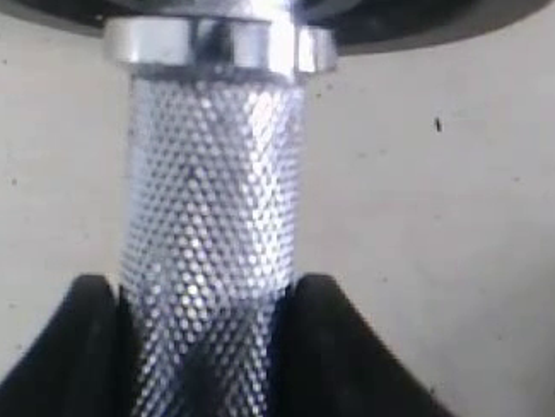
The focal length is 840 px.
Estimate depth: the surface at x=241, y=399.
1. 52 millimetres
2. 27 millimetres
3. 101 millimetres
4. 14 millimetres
3
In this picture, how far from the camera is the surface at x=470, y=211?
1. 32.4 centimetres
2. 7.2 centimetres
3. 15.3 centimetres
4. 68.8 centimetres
3
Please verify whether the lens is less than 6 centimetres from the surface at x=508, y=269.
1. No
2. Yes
1
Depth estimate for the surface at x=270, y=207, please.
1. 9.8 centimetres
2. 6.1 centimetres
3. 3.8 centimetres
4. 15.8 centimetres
1
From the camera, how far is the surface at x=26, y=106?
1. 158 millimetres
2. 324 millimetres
1
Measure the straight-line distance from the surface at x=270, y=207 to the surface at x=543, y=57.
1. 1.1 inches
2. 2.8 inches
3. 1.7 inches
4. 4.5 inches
2
